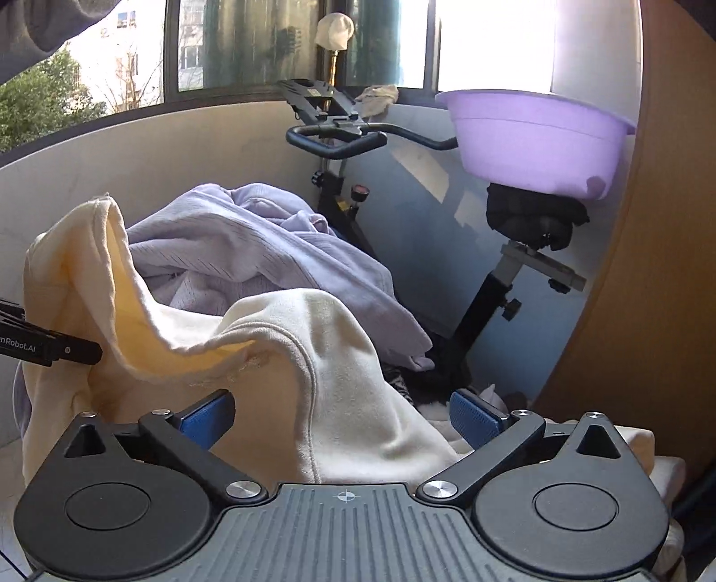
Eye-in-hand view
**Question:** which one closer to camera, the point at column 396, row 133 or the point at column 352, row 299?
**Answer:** The point at column 352, row 299

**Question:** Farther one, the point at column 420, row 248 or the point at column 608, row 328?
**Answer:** The point at column 420, row 248

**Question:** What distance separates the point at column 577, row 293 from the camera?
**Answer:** 60.7 centimetres

